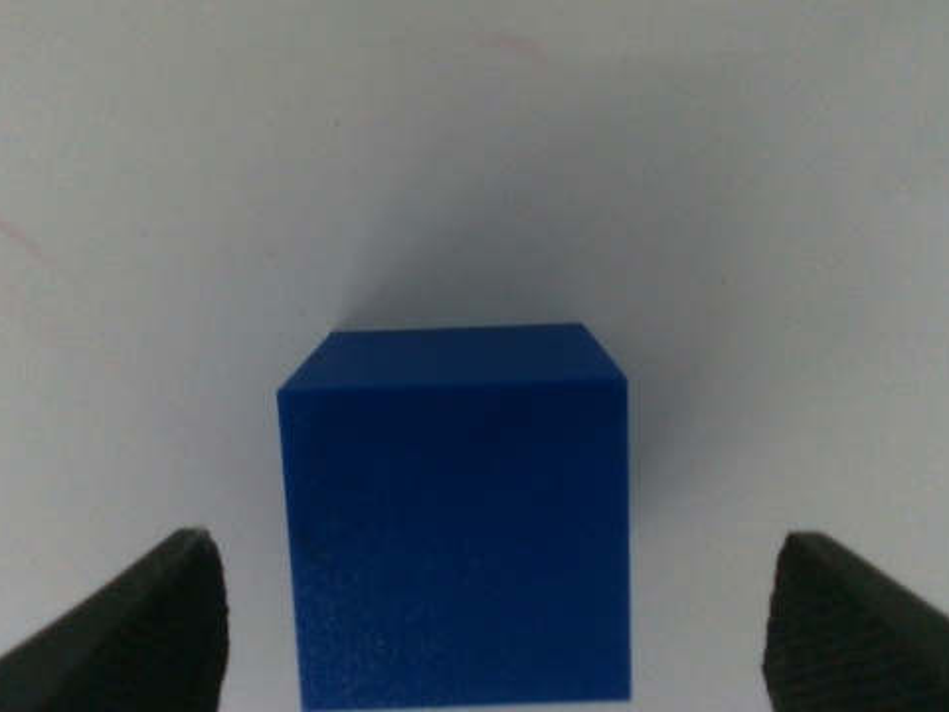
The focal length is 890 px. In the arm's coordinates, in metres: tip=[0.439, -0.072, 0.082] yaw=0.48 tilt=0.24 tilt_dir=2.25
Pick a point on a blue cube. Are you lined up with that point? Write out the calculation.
Blue cube: at (453, 517)
Spot straight below the gripper: (502, 551)
Offset right in the image: about -0.008 m
Offset up in the image: about 0.005 m
Image right, in the arm's axes = (cos(yaw), sin(yaw)) = (cos(0.48), sin(0.48)) = (0.887, 0.462)
Image up, in the arm's axes = (-sin(yaw), cos(yaw)) = (-0.462, 0.887)
Move = offset right * image right + offset up * image up = -0.008 * (0.887, 0.462) + 0.005 * (-0.462, 0.887) = (-0.009, 0.001) m
Target = tip + move = (0.439, -0.072) + (-0.009, 0.001) = (0.430, -0.071) m
Length of the move = sqrt((-0.009)^2 + 0.001^2) = 0.009 m
Lined up (within 0.02 m)? 0.009 < 0.02, so yes
